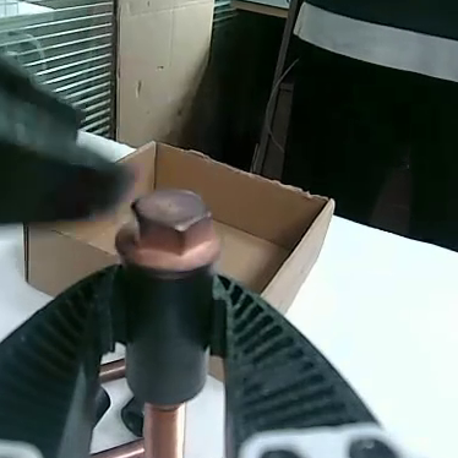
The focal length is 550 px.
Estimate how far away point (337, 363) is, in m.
0.336
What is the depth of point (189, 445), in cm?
27.3
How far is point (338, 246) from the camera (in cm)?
45.6
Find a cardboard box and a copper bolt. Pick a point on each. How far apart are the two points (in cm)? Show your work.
Cardboard box: at (273, 225), depth ≈ 42.7 cm
Copper bolt: at (164, 421), depth ≈ 14.5 cm
Difference across the image ≈ 8.4 cm
Depth difference = 42.7 - 14.5 = 28.2 cm
Straight-line distance = sqrt(difference across the image^2 + depth difference^2) = sqrt(8.4^2 + 28.2^2) = 29.4 cm
